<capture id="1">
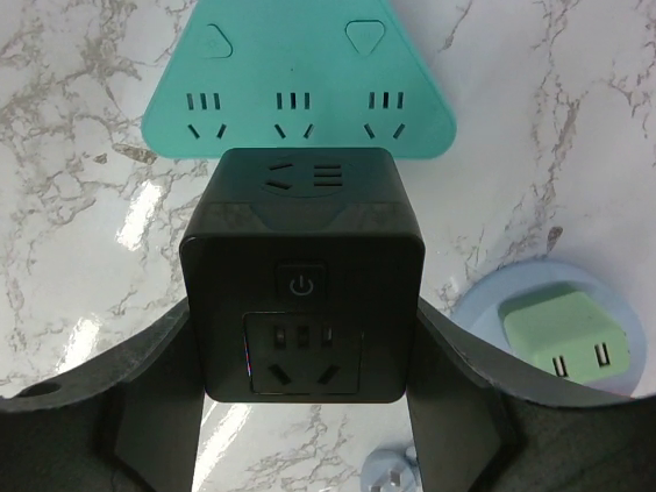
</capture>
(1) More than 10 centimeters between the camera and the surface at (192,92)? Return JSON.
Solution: {"estimate": true}
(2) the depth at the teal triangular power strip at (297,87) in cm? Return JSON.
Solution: {"estimate_cm": 20.5}
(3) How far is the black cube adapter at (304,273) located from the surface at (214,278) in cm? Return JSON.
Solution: {"estimate_cm": 2.2}
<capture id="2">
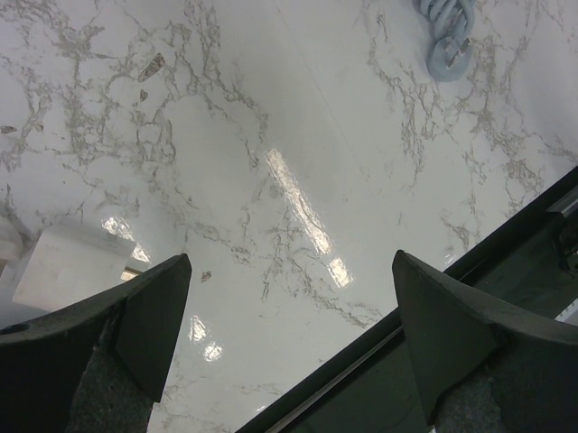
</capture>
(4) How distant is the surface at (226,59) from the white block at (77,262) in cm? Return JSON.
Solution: {"estimate_cm": 18.6}
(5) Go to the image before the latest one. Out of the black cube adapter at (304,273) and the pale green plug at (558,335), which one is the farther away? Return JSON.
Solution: {"estimate": "pale green plug"}
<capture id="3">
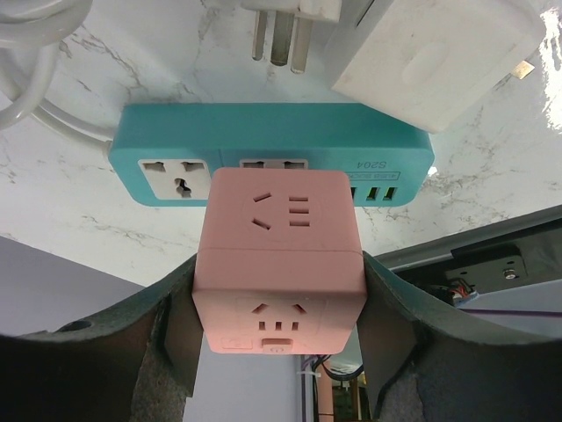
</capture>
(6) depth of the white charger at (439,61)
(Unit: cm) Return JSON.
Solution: {"estimate_cm": 12.0}
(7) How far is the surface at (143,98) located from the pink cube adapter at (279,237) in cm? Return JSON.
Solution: {"estimate_cm": 10.8}
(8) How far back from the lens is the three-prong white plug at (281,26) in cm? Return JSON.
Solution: {"estimate_cm": 11.1}
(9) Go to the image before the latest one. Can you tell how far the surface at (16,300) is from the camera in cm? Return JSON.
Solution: {"estimate_cm": 22.8}
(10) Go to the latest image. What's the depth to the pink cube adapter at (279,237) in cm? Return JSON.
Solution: {"estimate_cm": 12.2}
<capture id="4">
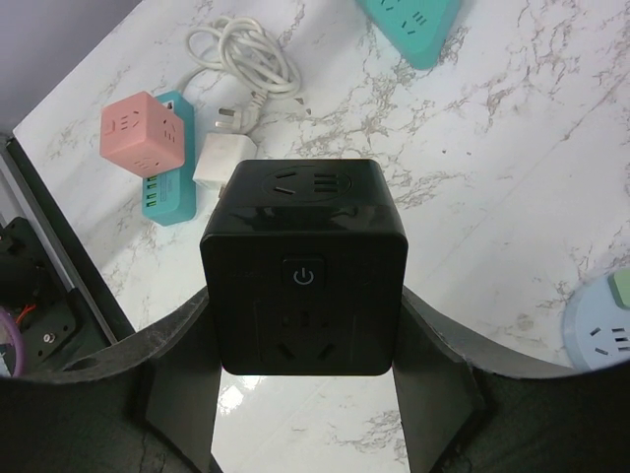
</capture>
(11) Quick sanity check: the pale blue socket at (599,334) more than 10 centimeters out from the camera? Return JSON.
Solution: {"estimate": true}
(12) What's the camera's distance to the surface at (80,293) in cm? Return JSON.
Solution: {"estimate_cm": 44.9}
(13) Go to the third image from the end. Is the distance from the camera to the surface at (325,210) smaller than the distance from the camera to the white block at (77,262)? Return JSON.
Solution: {"estimate": false}
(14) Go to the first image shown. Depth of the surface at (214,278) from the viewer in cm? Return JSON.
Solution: {"estimate_cm": 10.9}
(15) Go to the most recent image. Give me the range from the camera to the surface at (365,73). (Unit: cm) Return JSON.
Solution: {"estimate_cm": 42.5}
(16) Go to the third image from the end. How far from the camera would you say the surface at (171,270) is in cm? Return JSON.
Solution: {"estimate_cm": 12.6}
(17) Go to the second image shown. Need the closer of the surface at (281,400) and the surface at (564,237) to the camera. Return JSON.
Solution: {"estimate": "surface at (281,400)"}
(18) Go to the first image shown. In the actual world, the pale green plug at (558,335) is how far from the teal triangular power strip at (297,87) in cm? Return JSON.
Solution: {"estimate_cm": 16.0}
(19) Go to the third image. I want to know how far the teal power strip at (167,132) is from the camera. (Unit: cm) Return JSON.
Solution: {"estimate_cm": 16.4}
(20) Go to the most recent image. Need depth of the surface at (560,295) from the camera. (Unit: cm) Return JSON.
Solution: {"estimate_cm": 31.0}
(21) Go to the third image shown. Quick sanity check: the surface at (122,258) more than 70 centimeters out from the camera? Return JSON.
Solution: {"estimate": false}
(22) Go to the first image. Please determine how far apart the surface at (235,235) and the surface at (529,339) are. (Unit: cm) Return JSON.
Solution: {"estimate_cm": 15.9}
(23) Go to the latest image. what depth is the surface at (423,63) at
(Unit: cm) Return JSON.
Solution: {"estimate_cm": 39.5}
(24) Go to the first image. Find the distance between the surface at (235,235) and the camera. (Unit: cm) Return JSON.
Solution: {"estimate_cm": 10.4}
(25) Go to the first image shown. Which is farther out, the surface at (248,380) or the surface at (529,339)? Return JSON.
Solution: {"estimate": "surface at (529,339)"}
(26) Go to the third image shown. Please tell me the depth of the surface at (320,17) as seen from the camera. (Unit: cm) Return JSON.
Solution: {"estimate_cm": 11.2}
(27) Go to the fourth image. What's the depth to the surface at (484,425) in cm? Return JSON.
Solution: {"estimate_cm": 6.3}
